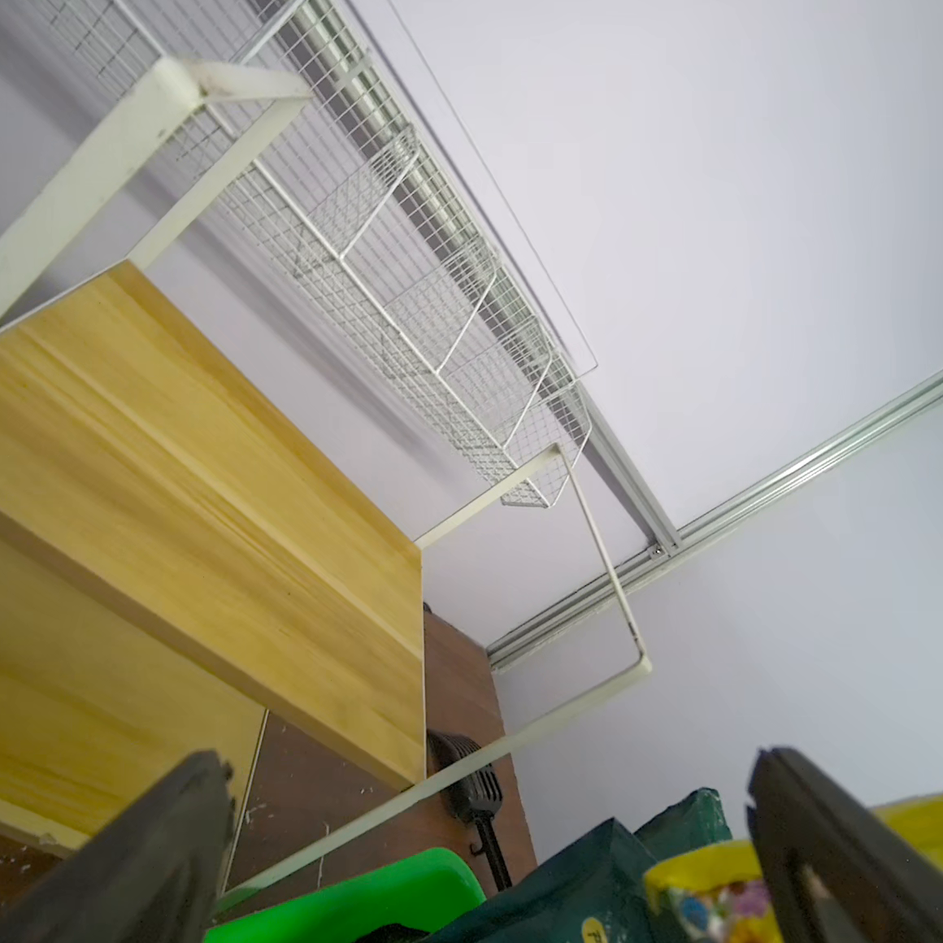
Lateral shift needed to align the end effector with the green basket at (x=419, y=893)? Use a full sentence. The side-to-side move that centers the gripper on the green basket at (x=419, y=893) is 5.1 cm to the left.
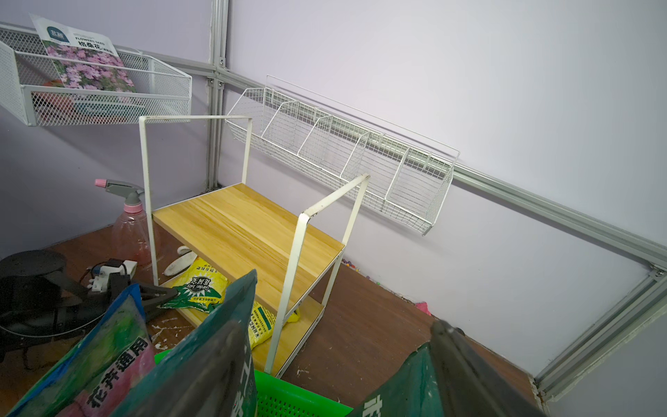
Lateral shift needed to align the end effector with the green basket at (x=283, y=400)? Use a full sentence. The side-to-side move that centers the gripper on the green basket at (x=283, y=400) is 7.3 cm to the left.
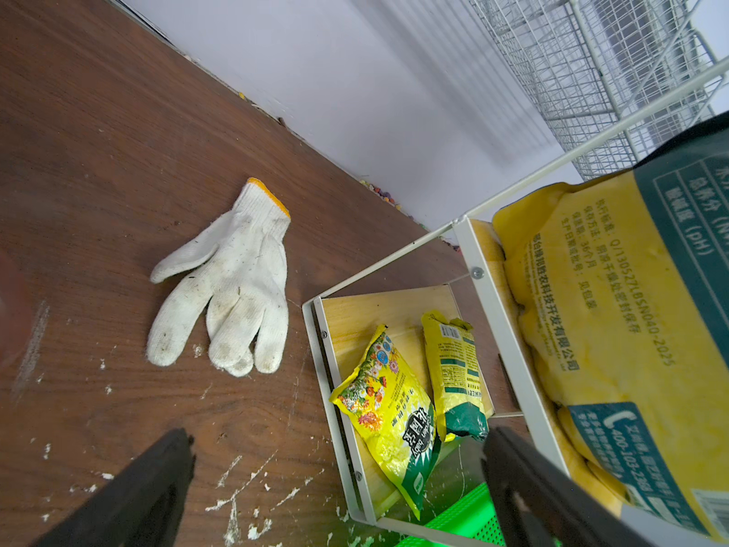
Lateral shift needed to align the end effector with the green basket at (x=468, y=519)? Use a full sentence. The side-to-side move that centers the gripper on the green basket at (x=468, y=519) is 12.4 cm to the right.
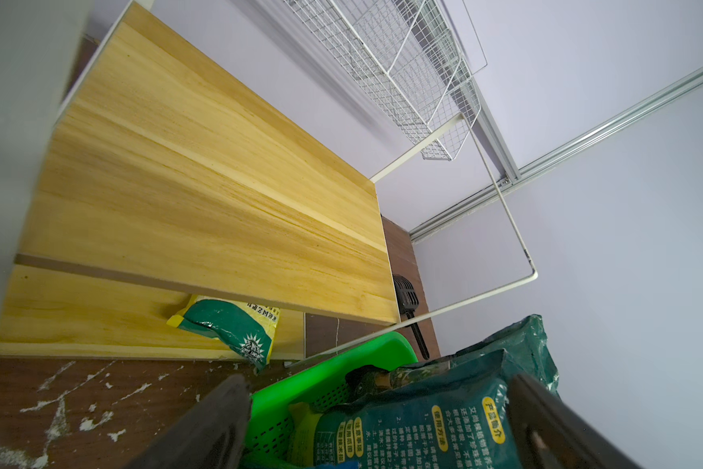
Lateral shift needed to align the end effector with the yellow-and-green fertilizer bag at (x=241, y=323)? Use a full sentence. The side-to-side move that centers the gripper on the yellow-and-green fertilizer bag at (x=241, y=323) is 15.7 cm to the left.
